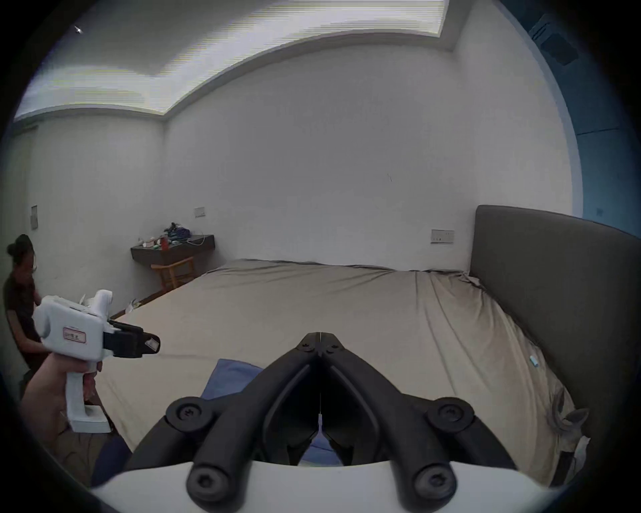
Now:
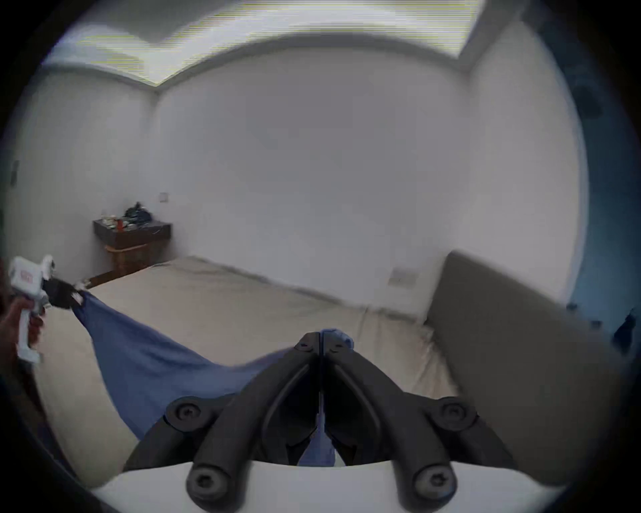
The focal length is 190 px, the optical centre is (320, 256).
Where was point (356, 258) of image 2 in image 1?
[398, 226]
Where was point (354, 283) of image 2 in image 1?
[400, 250]
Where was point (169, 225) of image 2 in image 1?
[212, 236]
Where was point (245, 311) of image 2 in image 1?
[310, 291]
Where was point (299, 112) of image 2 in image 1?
[315, 108]
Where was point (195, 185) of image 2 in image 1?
[231, 193]
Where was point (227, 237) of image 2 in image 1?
[273, 233]
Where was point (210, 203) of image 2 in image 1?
[250, 206]
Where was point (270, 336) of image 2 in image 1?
[341, 305]
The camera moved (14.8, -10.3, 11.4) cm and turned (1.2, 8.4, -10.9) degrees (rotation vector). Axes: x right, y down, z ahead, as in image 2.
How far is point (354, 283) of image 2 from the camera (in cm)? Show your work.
Match in image 1: (400, 250)
Lens distortion: small
Corrected for the turn = (400, 250) rotated by (-1.2, -8.4, 10.9) degrees = (368, 266)
Parallax in y = 266 - 283 = -17 px
Pixels from centre = 266 - 256 = 10 px
Depth = (focal length * move down - pixels from centre * move ahead) / parallax = (190 * (-10.3) - 10 * 11.4) / (-17) = (-1957 - 114) / (-17) = -2071 / (-17) = 121.8 cm
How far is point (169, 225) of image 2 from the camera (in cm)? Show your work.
Match in image 1: (212, 236)
Lens distortion: too large to triangulate
Depth: about 141.3 cm
